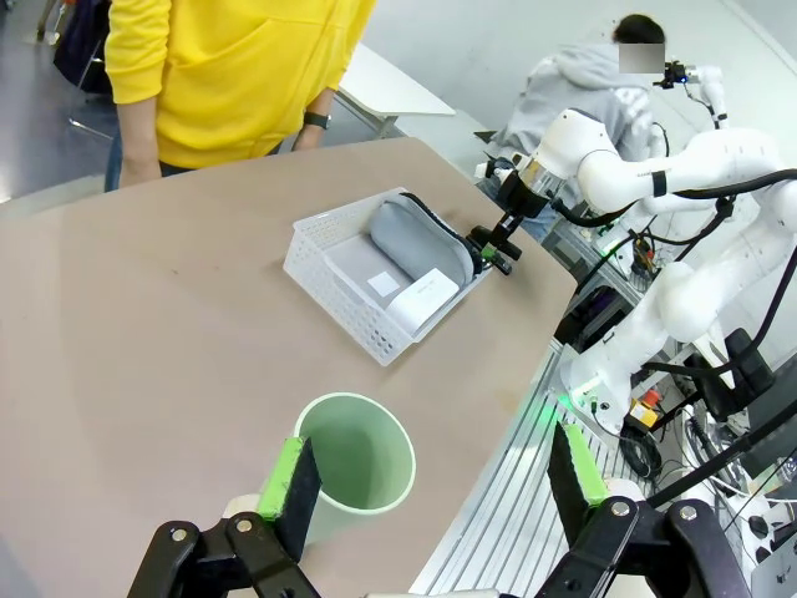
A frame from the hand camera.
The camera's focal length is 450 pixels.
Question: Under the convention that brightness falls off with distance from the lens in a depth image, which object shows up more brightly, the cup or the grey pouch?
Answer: the cup

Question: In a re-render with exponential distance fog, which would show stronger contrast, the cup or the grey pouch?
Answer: the cup

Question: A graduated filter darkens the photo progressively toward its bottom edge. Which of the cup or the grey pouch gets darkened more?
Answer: the cup

